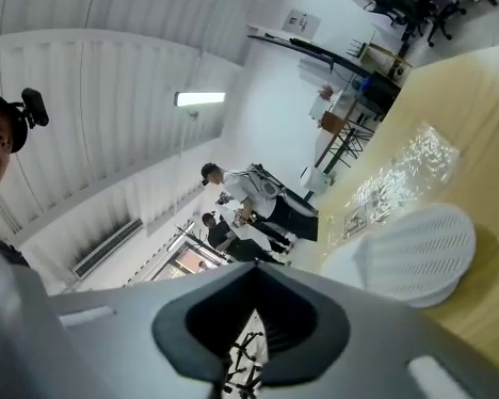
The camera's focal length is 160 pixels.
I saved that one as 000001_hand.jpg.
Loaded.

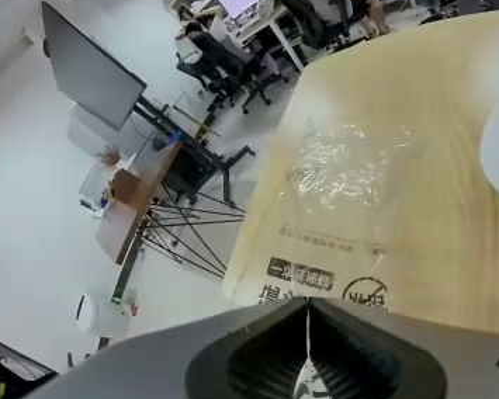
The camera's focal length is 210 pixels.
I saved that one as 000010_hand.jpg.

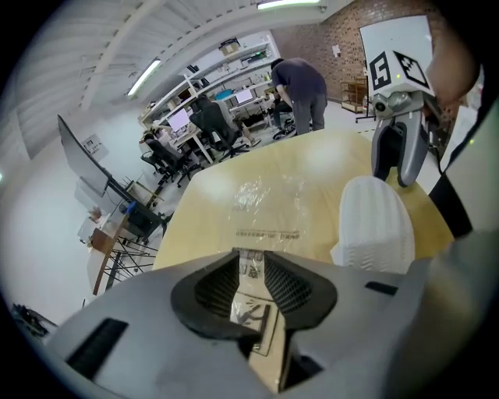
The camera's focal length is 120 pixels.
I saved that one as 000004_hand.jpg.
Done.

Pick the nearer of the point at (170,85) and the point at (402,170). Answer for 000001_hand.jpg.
point at (402,170)
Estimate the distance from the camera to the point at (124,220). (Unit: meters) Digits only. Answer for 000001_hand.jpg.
2.62
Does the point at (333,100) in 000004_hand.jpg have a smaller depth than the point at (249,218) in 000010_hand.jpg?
no
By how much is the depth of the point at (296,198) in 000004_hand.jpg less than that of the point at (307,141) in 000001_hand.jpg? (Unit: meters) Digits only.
2.95
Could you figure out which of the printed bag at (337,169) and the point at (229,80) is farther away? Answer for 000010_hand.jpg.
point at (229,80)
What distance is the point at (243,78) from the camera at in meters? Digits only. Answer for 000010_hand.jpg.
2.30
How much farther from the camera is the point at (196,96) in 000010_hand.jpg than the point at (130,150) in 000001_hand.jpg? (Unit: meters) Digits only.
1.41
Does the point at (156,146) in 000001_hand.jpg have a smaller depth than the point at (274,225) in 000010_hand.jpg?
no
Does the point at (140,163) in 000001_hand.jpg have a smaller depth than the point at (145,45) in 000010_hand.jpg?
yes
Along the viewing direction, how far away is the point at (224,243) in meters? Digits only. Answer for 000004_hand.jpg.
0.21
